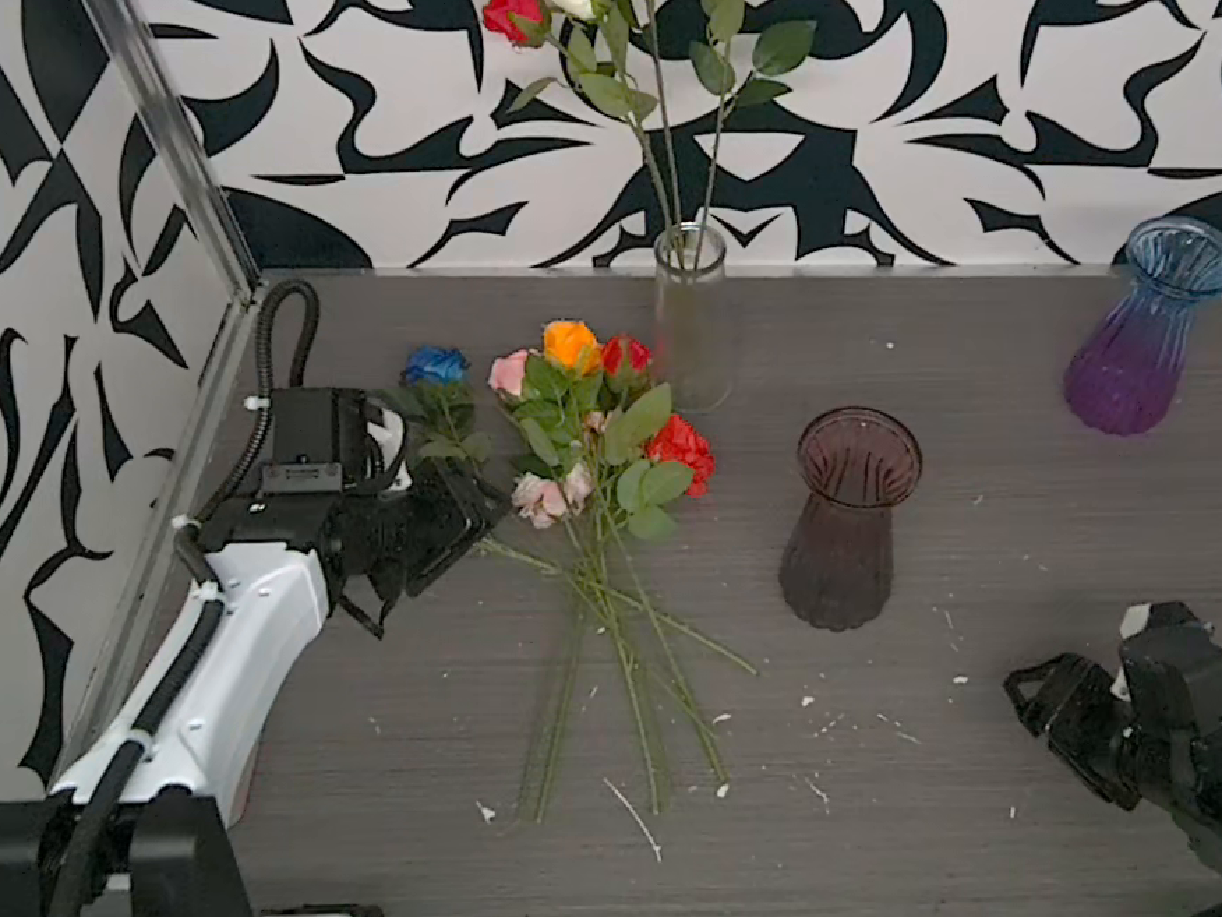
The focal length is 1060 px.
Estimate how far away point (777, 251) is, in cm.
126.5
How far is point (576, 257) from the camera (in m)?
1.28
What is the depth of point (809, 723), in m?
0.90
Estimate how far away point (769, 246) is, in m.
1.26
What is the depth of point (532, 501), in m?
1.01
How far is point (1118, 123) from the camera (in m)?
1.14
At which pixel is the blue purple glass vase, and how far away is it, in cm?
(1175, 264), 101.1 cm
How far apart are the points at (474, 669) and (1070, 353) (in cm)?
67.8
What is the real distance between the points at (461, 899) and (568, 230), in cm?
72.0
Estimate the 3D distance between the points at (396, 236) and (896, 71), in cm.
60.3
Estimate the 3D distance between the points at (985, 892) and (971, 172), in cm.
73.5
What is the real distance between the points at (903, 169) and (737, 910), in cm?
77.1
